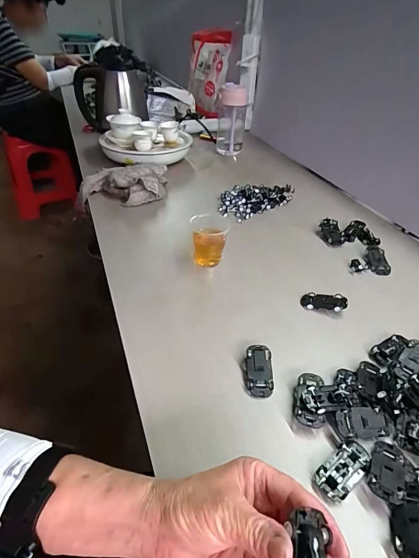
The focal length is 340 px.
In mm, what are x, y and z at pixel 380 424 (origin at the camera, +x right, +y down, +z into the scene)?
(183, 155, 359)

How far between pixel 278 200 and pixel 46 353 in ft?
3.692

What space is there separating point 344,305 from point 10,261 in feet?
5.420

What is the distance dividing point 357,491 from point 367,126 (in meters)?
1.538

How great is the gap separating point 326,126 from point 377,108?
20.9cm

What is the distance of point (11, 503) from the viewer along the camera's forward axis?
25.9 centimetres

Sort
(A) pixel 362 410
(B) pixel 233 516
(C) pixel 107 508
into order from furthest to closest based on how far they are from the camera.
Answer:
(A) pixel 362 410 > (C) pixel 107 508 > (B) pixel 233 516

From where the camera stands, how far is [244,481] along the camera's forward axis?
24.7cm

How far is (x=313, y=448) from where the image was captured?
1.141ft

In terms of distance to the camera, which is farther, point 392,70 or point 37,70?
point 37,70

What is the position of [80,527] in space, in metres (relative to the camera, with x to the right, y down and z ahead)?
(-0.097, 0.188, 0.254)

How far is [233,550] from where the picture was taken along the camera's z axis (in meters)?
0.238

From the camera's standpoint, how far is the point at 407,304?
522 millimetres

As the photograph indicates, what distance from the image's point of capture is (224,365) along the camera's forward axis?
42.2cm

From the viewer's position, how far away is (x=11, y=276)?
1.618 metres

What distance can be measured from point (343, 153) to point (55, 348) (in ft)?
5.123

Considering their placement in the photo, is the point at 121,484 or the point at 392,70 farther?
the point at 392,70

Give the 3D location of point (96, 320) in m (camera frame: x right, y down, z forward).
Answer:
(-0.528, 0.192, 1.563)

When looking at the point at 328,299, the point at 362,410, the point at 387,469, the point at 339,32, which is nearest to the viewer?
the point at 387,469

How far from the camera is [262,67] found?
1.162 metres

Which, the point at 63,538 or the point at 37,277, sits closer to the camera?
the point at 63,538

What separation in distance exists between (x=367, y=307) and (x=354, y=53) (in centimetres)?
111.1

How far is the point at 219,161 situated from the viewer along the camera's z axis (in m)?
0.997
